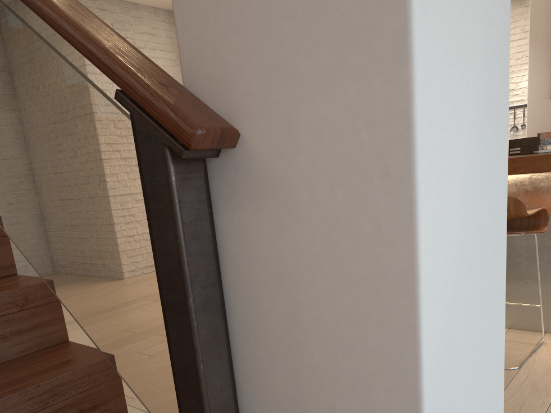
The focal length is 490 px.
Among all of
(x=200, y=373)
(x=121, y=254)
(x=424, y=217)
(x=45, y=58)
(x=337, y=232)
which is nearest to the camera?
(x=424, y=217)

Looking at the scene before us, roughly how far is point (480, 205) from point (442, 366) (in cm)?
31

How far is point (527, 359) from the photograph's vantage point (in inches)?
86.1

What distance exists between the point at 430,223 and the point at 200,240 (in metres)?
0.41

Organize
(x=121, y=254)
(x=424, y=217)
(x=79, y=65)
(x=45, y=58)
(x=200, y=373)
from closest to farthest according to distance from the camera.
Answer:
(x=424, y=217)
(x=200, y=373)
(x=121, y=254)
(x=45, y=58)
(x=79, y=65)

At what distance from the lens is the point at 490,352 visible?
972mm

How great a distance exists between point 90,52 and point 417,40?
1.91 feet

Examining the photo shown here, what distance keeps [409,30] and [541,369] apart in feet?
6.42

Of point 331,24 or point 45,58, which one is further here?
point 45,58

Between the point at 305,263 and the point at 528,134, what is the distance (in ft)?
13.9

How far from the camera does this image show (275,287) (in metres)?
0.87

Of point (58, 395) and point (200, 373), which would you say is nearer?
point (200, 373)

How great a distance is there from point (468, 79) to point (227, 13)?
16.0 inches

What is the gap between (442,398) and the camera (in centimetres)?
77

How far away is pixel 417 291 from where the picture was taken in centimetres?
71

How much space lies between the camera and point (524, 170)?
85.2 inches

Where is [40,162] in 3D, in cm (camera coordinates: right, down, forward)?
(-57, -10, 122)

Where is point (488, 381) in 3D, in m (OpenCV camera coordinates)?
(0.44, 0.36, 0.97)

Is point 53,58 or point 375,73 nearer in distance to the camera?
point 375,73

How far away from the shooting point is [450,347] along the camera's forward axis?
80 centimetres

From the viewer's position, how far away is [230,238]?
0.93m

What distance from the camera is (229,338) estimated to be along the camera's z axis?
38.1 inches

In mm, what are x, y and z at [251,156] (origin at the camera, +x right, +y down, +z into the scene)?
(-41, -83, 873)
